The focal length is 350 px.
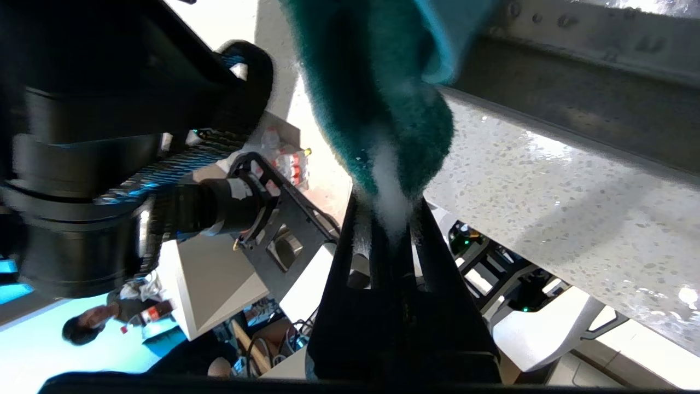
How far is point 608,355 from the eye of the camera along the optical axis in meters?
1.093

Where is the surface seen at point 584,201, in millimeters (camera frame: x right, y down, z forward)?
(154, 3, 233)

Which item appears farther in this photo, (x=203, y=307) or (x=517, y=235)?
(x=203, y=307)

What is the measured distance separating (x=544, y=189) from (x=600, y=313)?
824mm

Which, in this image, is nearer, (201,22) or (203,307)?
(201,22)

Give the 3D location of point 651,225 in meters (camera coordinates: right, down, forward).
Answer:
(0.180, 0.017, 0.211)

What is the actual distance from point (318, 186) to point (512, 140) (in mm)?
1617

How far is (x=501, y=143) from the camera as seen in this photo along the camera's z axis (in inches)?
10.21

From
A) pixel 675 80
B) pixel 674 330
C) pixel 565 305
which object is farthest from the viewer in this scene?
pixel 565 305

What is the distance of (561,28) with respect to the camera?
0.380 meters

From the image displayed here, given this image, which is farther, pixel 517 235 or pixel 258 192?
pixel 258 192

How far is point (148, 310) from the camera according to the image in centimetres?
151.4

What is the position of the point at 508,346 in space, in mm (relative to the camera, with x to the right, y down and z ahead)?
(465, 443, 1043)

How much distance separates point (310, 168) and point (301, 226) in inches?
53.62

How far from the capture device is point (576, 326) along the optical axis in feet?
2.928

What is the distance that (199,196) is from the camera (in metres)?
0.477

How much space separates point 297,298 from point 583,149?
0.413 meters

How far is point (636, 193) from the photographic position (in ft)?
0.691

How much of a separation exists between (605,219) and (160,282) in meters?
1.681

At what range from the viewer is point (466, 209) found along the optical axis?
0.301 metres

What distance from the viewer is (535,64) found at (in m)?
0.381

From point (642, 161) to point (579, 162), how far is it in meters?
0.032

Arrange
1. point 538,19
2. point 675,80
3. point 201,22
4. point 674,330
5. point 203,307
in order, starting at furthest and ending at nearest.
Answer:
point 203,307
point 201,22
point 538,19
point 675,80
point 674,330
